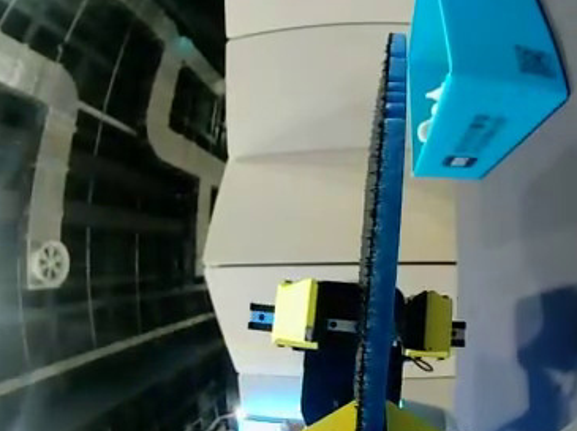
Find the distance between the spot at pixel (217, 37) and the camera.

approx. 6.17 m

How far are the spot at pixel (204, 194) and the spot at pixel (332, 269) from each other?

approx. 5.98 m

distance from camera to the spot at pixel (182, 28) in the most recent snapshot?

approx. 6.08 m

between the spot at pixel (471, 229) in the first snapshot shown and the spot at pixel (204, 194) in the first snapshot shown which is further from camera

the spot at pixel (204, 194) in the first snapshot shown

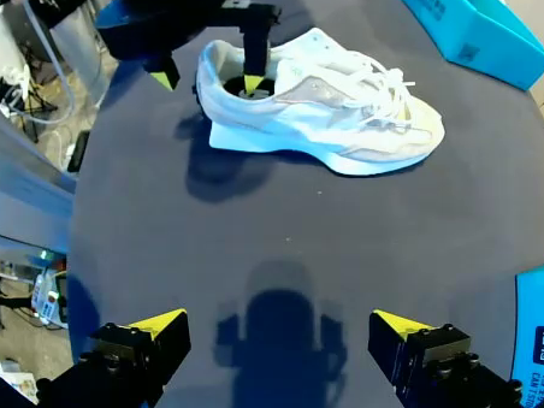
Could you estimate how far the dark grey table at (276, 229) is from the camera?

approx. 0.27 m

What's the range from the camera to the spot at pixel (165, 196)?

approx. 0.29 m

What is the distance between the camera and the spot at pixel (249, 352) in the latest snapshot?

approx. 0.23 m

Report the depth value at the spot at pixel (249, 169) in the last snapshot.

approx. 0.29 m

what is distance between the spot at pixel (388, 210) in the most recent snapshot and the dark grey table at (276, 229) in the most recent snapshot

approx. 0.13 m

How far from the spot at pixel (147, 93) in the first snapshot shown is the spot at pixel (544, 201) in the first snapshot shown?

approx. 6.61 m

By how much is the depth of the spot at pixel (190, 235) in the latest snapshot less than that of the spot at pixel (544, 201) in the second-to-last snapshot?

0.06 m

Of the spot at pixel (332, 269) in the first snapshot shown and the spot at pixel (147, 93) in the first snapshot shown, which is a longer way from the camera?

the spot at pixel (147, 93) in the first snapshot shown

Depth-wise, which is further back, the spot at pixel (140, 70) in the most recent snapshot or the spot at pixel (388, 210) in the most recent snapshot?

the spot at pixel (140, 70) in the most recent snapshot

